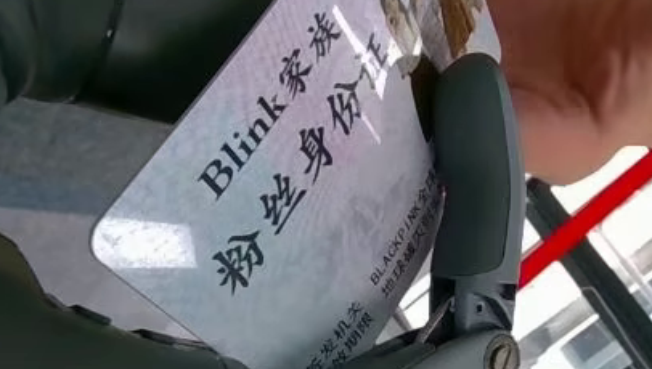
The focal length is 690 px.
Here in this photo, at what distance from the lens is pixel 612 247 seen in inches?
138.60

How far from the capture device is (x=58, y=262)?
2.11 meters

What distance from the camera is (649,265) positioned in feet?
11.08

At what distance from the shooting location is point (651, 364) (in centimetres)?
298.9

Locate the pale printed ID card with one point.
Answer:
(304, 169)

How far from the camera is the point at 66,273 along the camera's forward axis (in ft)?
7.14

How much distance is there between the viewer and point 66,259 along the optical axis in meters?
2.12

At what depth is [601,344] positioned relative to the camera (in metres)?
3.36

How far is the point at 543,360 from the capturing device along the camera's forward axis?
353.4cm
